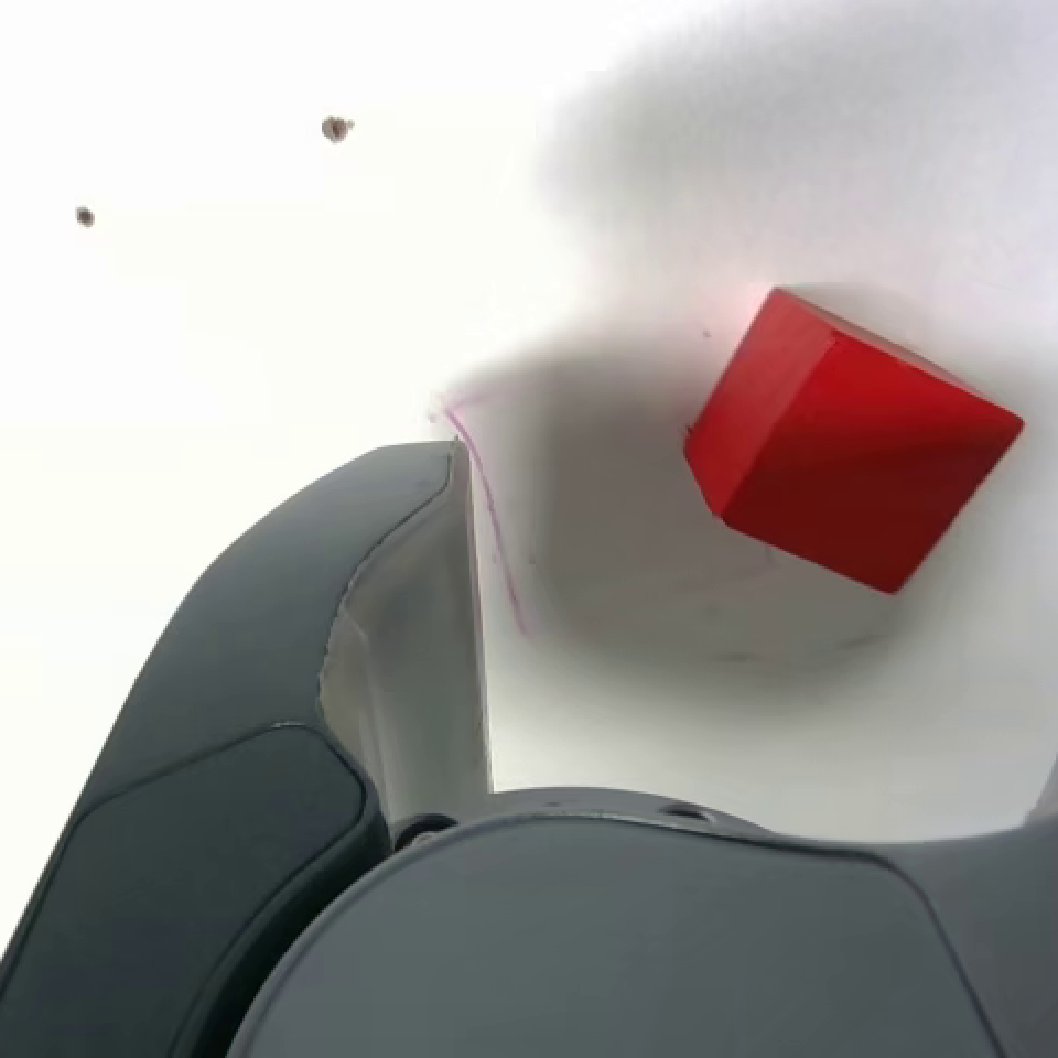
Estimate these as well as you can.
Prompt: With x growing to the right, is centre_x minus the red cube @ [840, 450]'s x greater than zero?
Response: no

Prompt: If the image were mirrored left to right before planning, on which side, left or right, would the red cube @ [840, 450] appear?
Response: left

